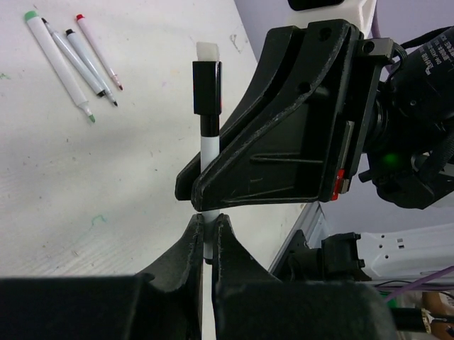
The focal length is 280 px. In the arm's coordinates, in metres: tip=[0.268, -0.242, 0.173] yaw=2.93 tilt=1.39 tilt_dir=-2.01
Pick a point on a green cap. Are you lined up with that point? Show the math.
Green cap: pixel (30, 14)
Going straight down, the gripper lands at: (72, 250)
Offset right in the image ≈ -0.091 m
Offset up in the image ≈ 0.202 m
Image right, in the arm's axes = (cos(yaw), sin(yaw)) = (cos(2.93), sin(2.93)) = (-0.978, 0.210)
Image up, in the arm's axes = (-sin(yaw), cos(yaw)) = (-0.210, -0.978)
Move = offset right × image right + offset up × image up = -0.091 × (-0.978, 0.210) + 0.202 × (-0.210, -0.978) = (0.047, -0.217) m
New position = tip + move = (0.268, -0.242) + (0.047, -0.217) = (0.315, -0.459) m
Length of the move = √(0.047² + (-0.217)²) = 0.222 m
Lined up (within 0.02 m)? 0.222 ≥ 0.02, so no
